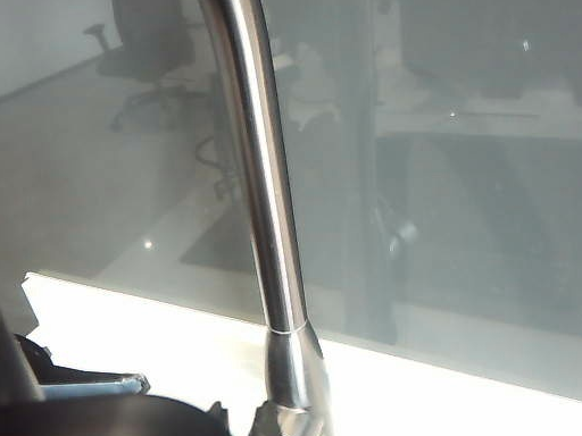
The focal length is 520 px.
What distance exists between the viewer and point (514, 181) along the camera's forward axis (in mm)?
277

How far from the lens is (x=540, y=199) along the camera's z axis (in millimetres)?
277

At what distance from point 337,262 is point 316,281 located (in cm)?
2.5

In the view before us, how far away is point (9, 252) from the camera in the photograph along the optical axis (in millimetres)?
514

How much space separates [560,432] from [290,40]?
0.30 metres

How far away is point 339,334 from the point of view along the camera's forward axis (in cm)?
39.1

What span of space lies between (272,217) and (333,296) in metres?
0.14

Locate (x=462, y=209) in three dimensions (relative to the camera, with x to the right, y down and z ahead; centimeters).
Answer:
(9.8, -0.5, 29.8)

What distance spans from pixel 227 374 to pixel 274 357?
0.432ft

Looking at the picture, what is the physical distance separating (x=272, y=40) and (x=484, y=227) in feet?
0.53

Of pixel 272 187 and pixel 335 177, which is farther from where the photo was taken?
pixel 335 177

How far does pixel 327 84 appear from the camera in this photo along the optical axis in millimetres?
290

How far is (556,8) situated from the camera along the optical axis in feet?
0.76

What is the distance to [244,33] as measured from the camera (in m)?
0.20

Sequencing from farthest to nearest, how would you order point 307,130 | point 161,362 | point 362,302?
point 161,362 > point 362,302 > point 307,130

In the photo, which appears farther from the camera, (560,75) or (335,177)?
(335,177)

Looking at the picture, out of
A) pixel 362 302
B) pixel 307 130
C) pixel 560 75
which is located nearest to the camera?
pixel 560 75

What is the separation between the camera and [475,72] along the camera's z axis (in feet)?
0.84

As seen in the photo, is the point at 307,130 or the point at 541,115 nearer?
the point at 541,115

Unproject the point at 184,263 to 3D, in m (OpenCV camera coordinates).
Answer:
(-0.086, 0.037, 0.418)

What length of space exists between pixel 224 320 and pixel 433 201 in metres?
0.21

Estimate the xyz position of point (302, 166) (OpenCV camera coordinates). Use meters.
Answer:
(0.007, -0.032, 0.323)

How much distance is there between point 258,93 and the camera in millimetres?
220
